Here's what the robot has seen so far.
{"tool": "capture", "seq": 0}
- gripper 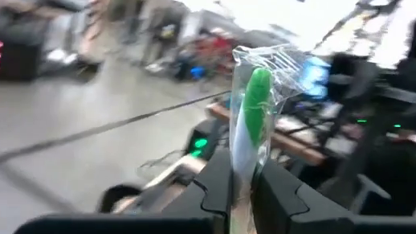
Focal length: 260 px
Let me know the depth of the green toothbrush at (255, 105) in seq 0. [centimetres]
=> 8 centimeters
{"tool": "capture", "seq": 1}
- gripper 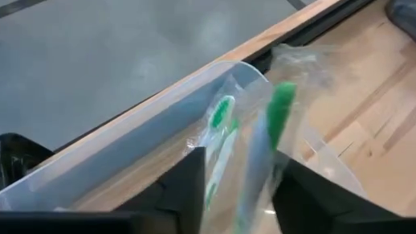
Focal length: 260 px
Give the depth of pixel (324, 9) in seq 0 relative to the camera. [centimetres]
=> 431 centimeters
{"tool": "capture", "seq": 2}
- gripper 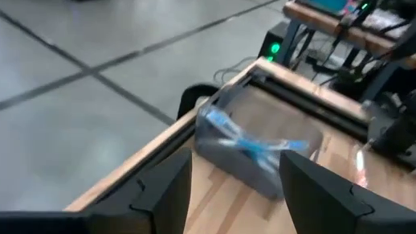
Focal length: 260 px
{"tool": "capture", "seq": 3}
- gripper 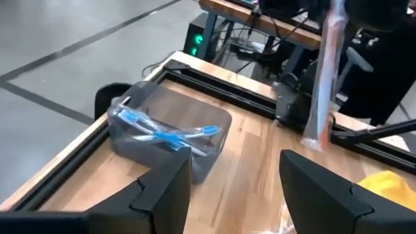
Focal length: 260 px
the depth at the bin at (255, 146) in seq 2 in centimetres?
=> 44 centimeters
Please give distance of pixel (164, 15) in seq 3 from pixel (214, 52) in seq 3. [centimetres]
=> 173 centimeters
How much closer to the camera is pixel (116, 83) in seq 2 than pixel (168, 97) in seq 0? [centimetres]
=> 307 centimeters
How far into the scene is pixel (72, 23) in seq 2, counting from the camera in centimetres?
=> 257 centimeters
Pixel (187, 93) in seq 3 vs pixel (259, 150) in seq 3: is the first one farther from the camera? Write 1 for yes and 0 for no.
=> 1
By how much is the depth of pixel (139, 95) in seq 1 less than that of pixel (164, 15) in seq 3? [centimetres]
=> 252 centimeters
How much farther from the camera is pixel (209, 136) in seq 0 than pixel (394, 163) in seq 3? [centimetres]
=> 112 centimeters
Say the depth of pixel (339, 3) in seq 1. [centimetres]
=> 31 centimeters
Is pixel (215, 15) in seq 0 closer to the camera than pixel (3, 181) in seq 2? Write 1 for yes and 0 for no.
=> 0
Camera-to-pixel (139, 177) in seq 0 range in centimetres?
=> 218 centimeters
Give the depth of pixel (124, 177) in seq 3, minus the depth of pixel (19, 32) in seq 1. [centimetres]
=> -89 centimeters
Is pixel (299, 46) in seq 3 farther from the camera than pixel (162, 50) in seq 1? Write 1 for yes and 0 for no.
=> 1
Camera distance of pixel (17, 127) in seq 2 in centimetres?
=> 147 centimeters
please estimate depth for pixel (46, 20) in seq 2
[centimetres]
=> 249 centimeters
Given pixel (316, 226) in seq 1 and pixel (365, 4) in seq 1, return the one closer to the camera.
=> pixel (316, 226) in seq 1
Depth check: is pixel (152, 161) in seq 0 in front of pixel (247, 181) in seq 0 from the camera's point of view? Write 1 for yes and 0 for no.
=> 0
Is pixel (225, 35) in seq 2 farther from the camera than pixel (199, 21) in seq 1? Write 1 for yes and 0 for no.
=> 1
